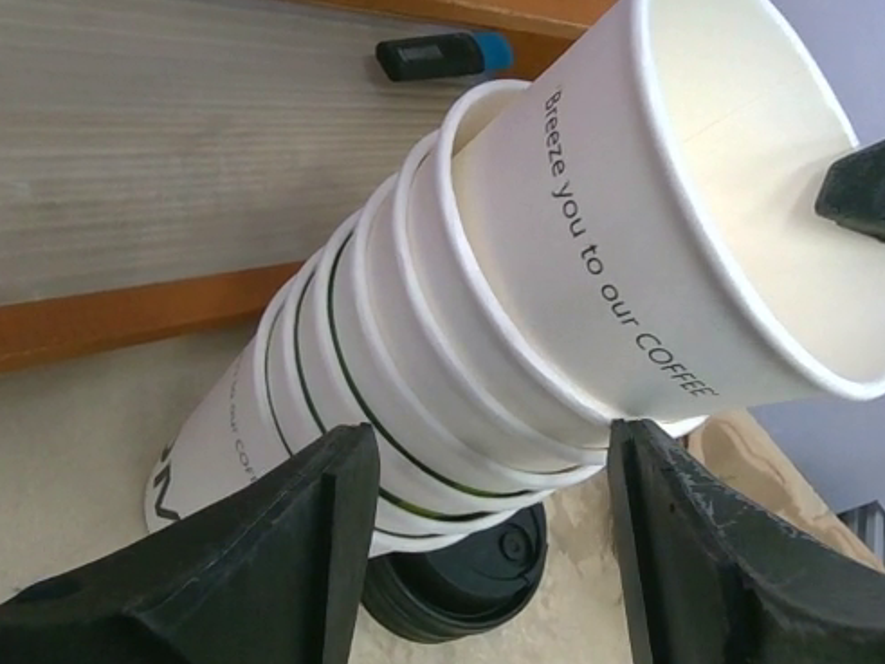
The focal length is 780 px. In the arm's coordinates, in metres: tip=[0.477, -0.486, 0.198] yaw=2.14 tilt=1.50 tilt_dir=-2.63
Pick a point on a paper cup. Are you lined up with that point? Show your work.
Paper cup: at (702, 300)
Going straight down, the gripper lands at: (495, 438)
Error right in the image ≈ -0.004 m
Error up in the image ≈ 0.000 m
Image right, in the arm's axes = (cos(yaw), sin(yaw)) = (cos(2.14), sin(2.14)) = (-0.539, 0.842)
Image up, in the arm's axes = (-sin(yaw), cos(yaw)) = (-0.842, -0.539)
Move = error right × image right + error up × image up = -0.004 × (-0.539, 0.842) + 0.000 × (-0.842, -0.539) = (0.002, -0.003) m
Goal = tip + move = (0.477, -0.486) + (0.002, -0.003) = (0.479, -0.489) m
Length of the move = √(0.002² + (-0.003)²) = 0.004 m
Lined up (within 0.02 m)? 0.004 < 0.02, so yes
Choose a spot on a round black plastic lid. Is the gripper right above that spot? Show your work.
Round black plastic lid: at (442, 596)
Going straight down, the gripper lands at: (495, 438)
Error right in the image ≈ 0.091 m (measured in the arm's xy plane; from this camera angle, the point appears left of the landing spot)
Error up in the image ≈ 0.021 m (measured in the arm's xy plane; from this camera angle, the point appears below the landing spot)
Image right, in the arm's axes = (cos(yaw), sin(yaw)) = (cos(2.14), sin(2.14)) = (-0.539, 0.842)
Image up, in the arm's axes = (-sin(yaw), cos(yaw)) = (-0.842, -0.539)
Move = error right × image right + error up × image up = 0.091 × (-0.539, 0.842) + 0.021 × (-0.842, -0.539) = (-0.067, 0.065) m
Goal = tip + move = (0.477, -0.486) + (-0.067, 0.065) = (0.410, -0.421) m
Length of the move = √((-0.067)² + 0.065²) = 0.093 m
Lined up (within 0.02 m)? 0.093 ≥ 0.02, so no
